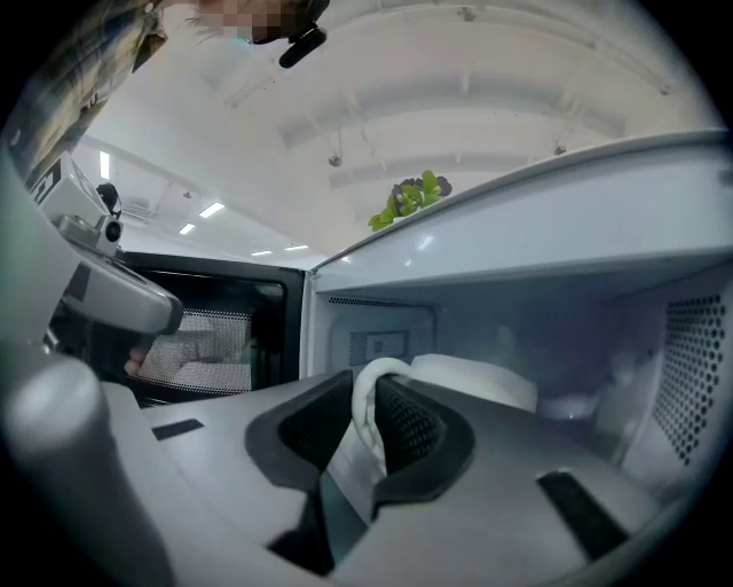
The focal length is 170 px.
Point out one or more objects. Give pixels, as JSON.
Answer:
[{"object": "white cup", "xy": [474, 380]}]

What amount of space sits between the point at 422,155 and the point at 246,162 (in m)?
2.85

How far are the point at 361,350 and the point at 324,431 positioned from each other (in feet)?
0.64

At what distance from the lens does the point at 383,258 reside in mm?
106

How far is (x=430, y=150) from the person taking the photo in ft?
7.96

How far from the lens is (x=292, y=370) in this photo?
19.5 centimetres

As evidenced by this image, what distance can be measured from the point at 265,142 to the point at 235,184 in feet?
2.76

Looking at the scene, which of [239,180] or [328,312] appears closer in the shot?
[328,312]

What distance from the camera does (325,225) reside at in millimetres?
3898

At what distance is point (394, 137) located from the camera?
2242mm

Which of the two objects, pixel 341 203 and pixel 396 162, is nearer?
pixel 396 162

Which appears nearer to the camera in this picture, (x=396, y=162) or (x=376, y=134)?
(x=376, y=134)

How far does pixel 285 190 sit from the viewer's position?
262.9cm

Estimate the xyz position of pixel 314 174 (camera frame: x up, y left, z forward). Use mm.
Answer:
(2315, 1076, 3063)

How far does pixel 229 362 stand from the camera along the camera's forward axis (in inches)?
7.02

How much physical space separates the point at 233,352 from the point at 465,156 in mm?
3793

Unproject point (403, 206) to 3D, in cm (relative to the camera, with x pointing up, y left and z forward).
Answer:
(12.1, -5.4, 23.9)

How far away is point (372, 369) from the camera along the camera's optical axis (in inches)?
3.98
